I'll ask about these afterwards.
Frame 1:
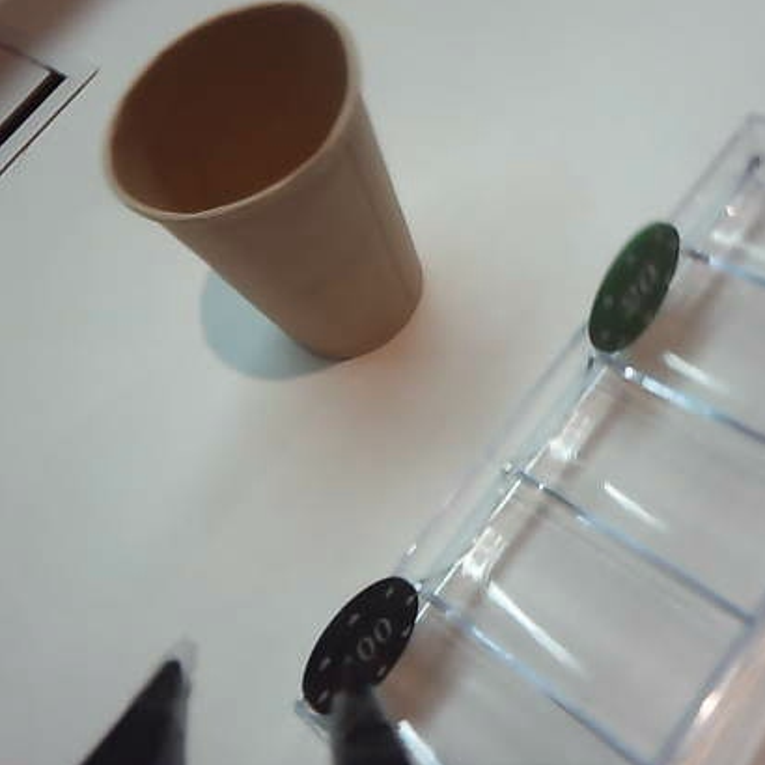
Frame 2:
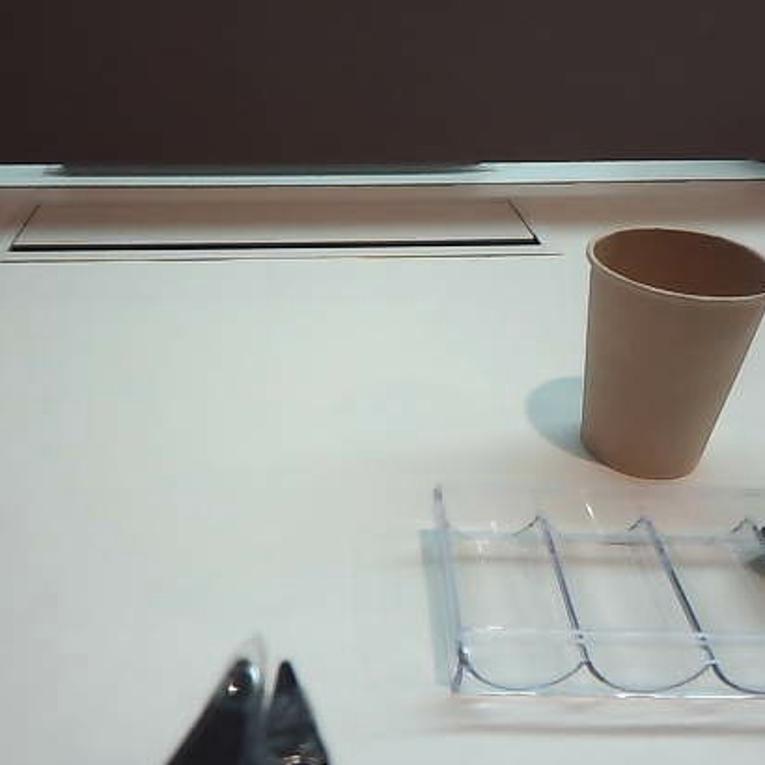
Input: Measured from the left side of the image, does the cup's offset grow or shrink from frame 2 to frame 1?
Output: shrink
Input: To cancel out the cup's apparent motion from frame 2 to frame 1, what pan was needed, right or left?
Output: left
